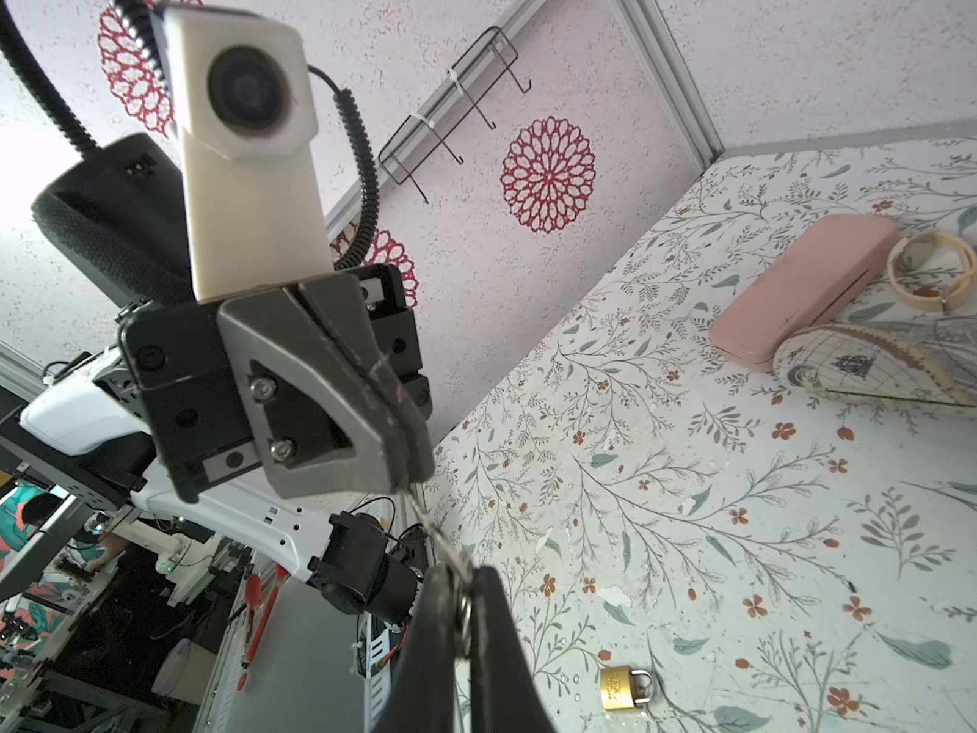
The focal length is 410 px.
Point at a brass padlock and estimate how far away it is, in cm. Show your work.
Pixel: (624, 693)
Opposite edges: (600, 689), (652, 685)
Apparent size = √((652 − 600)² + (689 − 685)²) = 52 px
True size ≈ 3.7 cm
Depth = focal length × true size ÷ apparent size = 410 × 3.7 ÷ 52 = 29.2 cm
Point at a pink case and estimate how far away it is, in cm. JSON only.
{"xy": [836, 258], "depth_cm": 37.4}
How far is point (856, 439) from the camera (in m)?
0.30
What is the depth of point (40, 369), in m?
0.63
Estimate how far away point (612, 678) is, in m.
0.31
